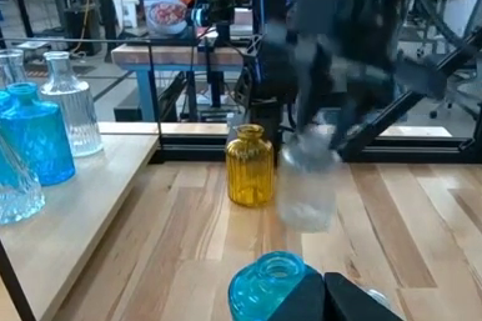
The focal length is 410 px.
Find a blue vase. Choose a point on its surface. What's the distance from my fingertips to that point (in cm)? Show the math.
Where the fingertips would meet: pixel (327, 292), depth ~ 11.0 cm
Blue vase: pixel (33, 124), depth ~ 44.3 cm
Forward = object depth - fingertip depth = 44.3 - 11.0 = 33.3 cm
Right of the fingertips ~ -29.4 cm
Down from the fingertips ~ -12.7 cm
Total distance = sqrt(forward**2 + right**2 + down**2) = sqrt(33.3**2 + (-29.4)**2 + (-12.7)**2) = 46.2 cm
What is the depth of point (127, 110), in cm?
206.1
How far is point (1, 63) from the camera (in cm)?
49.3
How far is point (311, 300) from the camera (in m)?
0.085
